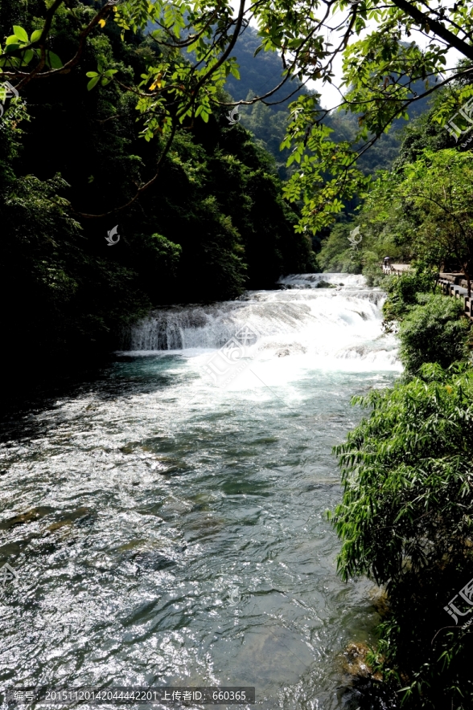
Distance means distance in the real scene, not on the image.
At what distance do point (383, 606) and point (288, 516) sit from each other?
5.24 ft

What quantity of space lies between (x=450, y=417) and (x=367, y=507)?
0.81m

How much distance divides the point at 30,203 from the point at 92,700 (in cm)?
969

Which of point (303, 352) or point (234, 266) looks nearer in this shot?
point (303, 352)

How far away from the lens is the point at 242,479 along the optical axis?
5903mm

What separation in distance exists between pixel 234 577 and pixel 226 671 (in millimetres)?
983

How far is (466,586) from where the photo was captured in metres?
2.58

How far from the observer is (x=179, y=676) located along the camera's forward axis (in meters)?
3.04

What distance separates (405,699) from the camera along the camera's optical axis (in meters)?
2.47

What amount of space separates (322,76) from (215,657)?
161 inches

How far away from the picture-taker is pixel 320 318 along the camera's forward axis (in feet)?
56.0

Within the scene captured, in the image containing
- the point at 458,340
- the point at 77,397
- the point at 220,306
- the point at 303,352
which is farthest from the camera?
the point at 220,306

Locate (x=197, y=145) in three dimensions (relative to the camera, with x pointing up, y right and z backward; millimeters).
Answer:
(13562, -2528, -27129)

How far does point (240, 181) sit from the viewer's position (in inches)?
1150

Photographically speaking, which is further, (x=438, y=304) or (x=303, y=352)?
(x=303, y=352)

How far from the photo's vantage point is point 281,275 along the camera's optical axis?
38.1 meters

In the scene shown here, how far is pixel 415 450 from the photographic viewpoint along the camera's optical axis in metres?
2.80

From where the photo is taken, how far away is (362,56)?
282cm

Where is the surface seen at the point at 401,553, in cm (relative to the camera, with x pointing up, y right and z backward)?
(-127, 105, -268)

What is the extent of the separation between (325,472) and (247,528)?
168 cm

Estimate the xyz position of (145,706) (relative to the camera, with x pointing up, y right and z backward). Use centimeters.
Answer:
(-238, -62, -283)

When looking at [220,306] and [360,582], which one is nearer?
[360,582]

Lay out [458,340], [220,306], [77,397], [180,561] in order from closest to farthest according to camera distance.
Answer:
[180,561] < [458,340] < [77,397] < [220,306]
